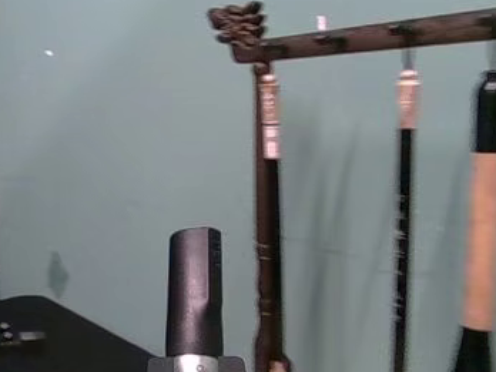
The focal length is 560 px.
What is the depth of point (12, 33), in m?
0.823
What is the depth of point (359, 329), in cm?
46.2
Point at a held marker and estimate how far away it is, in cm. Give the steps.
Position in the image: (194, 278)
Edges: (170, 357), (218, 356)
Size in the image = √((218 − 170)² + (357 − 356)²) = 48 px
True size ≈ 1.4 cm
Distance from the camera = focal length × true size / size in the image = 560 × 1.4 / 48 = 16.3 cm
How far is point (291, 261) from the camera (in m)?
0.505
